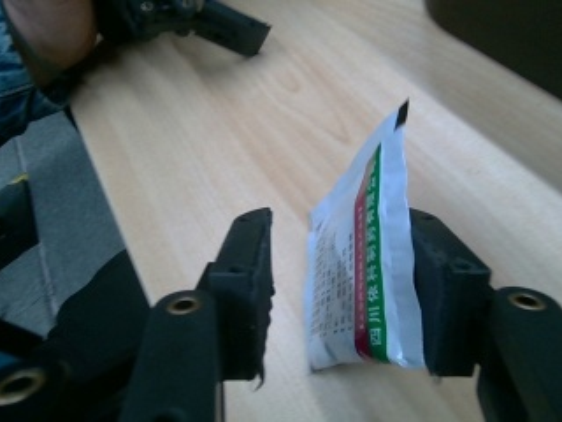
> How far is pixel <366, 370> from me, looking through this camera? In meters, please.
The camera sees pixel <366, 370> at a depth of 0.142 meters.
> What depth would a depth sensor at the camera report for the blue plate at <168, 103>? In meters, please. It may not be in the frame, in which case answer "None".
None
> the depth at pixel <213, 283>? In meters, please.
Seen from the camera, pixel <213, 283> lies at a depth of 0.072 meters.
